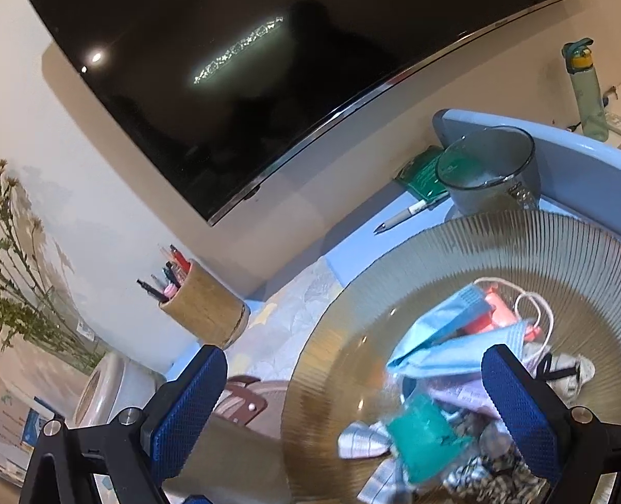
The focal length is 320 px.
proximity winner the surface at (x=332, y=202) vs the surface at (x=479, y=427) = surface at (x=479, y=427)
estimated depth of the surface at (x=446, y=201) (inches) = 15
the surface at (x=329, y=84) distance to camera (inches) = 13
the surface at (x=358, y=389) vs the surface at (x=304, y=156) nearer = surface at (x=358, y=389)
